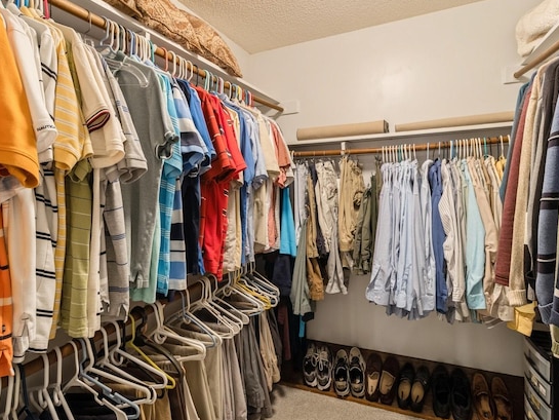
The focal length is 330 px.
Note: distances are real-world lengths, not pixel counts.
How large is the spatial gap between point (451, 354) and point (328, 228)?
1162mm

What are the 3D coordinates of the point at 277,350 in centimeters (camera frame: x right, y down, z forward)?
(-1, 86, 205)

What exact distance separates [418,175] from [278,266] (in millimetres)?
1001

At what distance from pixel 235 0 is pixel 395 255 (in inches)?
69.5

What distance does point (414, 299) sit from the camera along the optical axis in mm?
1787

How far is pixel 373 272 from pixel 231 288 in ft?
2.64

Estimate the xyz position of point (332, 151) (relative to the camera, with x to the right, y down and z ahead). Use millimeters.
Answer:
(354, -391, 2159)

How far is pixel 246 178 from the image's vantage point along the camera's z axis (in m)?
1.43

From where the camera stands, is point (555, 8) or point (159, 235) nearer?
point (159, 235)

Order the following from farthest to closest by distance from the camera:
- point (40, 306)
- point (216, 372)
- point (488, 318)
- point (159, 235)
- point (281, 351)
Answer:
point (281, 351)
point (488, 318)
point (216, 372)
point (159, 235)
point (40, 306)

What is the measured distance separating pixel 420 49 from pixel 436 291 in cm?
152

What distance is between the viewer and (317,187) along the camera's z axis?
2.09 metres

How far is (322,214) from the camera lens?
207 centimetres

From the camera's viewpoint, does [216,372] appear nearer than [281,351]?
Yes

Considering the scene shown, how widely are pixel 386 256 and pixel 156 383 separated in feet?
4.25

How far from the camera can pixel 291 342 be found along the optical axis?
2.40m

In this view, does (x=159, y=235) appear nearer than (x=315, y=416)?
Yes

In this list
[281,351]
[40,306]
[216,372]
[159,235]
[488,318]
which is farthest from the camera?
[281,351]

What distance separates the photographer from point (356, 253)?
1975 millimetres

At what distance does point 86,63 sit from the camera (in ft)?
2.61

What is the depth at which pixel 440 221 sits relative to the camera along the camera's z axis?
5.73 ft

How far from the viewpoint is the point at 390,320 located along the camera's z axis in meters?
2.30

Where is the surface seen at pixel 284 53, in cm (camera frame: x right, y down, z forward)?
(4, -122, 251)
